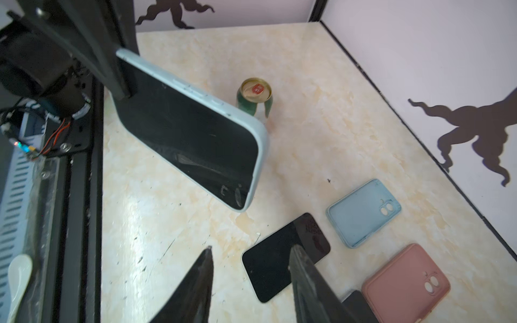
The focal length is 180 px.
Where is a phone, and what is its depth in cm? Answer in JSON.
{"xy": [266, 258], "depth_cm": 28.8}
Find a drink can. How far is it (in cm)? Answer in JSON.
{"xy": [254, 93], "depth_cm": 30.4}
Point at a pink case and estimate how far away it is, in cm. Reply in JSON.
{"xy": [399, 298], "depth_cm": 29.3}
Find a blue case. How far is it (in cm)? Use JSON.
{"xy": [361, 212], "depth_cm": 35.3}
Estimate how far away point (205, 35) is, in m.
0.550
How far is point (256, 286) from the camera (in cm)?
26.9
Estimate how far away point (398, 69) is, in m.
0.512
